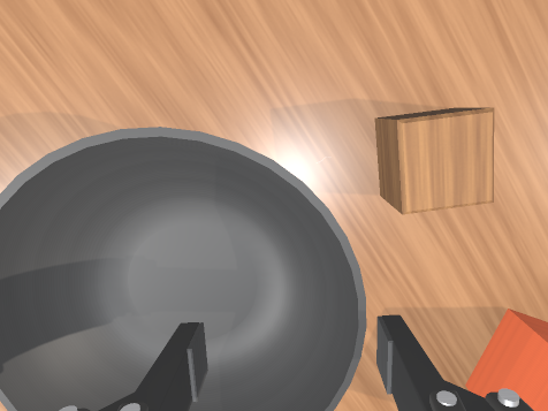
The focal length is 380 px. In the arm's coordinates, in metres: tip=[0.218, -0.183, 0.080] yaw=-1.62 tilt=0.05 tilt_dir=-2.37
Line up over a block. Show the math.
Block: at (436, 159)
Spot straight below the gripper: (289, 300)
Error right in the image ≈ 0.053 m
Error up in the image ≈ 0.065 m
Image right, in the arm's axes = (cos(yaw), sin(yaw)) = (cos(-1.62), sin(-1.62)) = (-0.049, -0.999)
Image up, in the arm's axes = (-sin(yaw), cos(yaw)) = (0.999, -0.049)
Move = error right × image right + error up × image up = 0.053 × (-0.049, -0.999) + 0.065 × (0.999, -0.049) = (0.062, -0.056) m
Target = tip + move = (0.218, -0.183) + (0.062, -0.056) = (0.280, -0.239) m
Length of the move = √(0.062² + (-0.056)²) = 0.084 m
Already lined up (within 0.02 m)? 0.084 ≥ 0.02, so no
